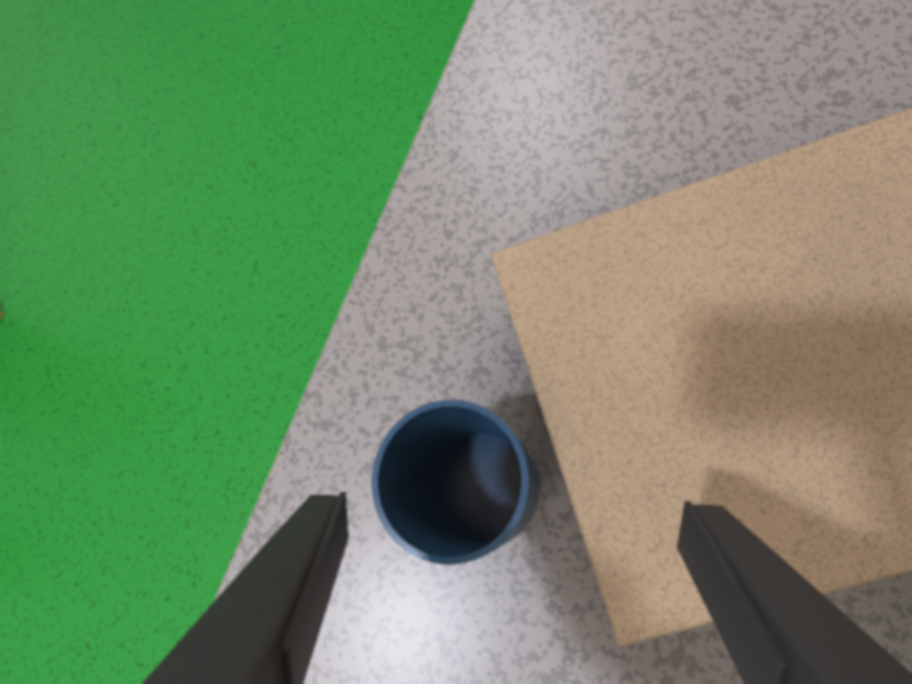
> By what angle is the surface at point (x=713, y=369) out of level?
0 deg
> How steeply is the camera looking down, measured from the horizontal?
70 deg
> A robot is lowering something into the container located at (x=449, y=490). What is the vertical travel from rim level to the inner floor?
5.8 centimeters
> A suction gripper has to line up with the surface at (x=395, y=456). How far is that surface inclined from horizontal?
90 deg
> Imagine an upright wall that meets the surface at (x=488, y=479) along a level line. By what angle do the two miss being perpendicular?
0 deg
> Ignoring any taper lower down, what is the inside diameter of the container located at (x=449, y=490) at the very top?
4.1 centimeters
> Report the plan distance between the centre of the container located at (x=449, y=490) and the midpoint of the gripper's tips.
2.3 centimeters
